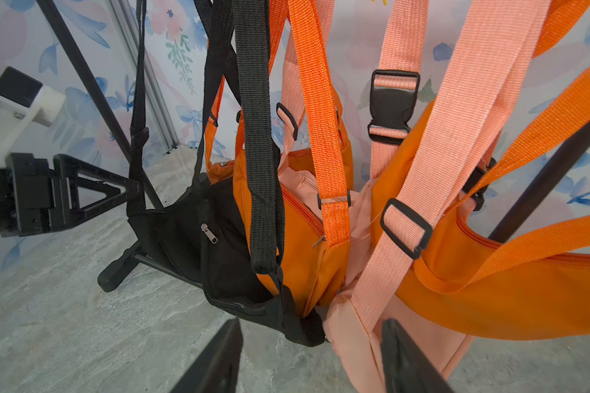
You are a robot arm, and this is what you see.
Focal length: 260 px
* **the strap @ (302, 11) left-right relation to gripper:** left
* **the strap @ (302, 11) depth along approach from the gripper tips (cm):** 15.8
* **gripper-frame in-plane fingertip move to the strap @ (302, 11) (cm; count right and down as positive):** -1.1, -11.2
